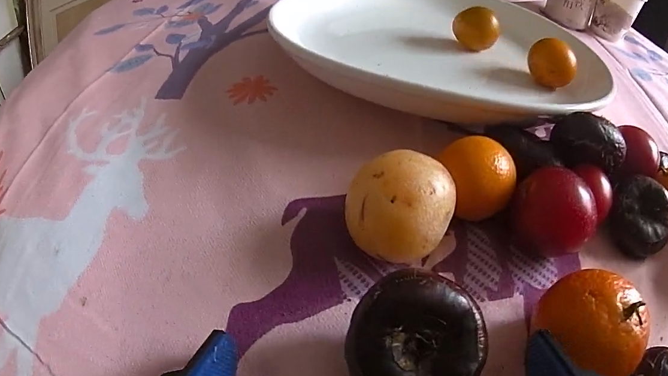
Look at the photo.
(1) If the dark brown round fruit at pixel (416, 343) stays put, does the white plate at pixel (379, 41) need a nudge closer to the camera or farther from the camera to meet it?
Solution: closer
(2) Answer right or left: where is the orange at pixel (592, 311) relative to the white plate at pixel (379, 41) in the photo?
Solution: right
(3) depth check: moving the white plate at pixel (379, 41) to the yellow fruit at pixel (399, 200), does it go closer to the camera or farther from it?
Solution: closer
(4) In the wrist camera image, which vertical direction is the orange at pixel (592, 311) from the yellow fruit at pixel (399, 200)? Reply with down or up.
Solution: down
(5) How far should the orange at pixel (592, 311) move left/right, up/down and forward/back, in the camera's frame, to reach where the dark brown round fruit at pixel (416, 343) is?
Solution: 2.2 in left, then 0.3 in down, then 0.1 in forward
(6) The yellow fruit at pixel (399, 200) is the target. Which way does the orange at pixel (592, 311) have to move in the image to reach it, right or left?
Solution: left
